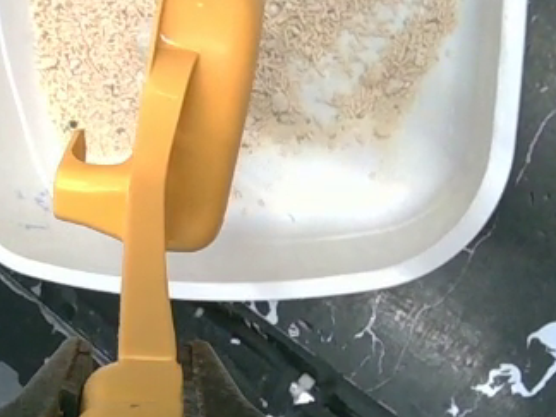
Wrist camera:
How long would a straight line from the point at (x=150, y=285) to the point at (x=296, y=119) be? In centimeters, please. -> 26.2 cm
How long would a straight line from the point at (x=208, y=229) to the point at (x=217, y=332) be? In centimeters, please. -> 21.4 cm
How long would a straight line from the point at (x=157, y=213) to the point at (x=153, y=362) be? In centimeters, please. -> 5.2 cm
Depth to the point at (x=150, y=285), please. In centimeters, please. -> 14.0 cm
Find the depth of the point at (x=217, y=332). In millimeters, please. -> 421 mm
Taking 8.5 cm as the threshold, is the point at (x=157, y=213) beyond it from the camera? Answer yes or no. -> Yes
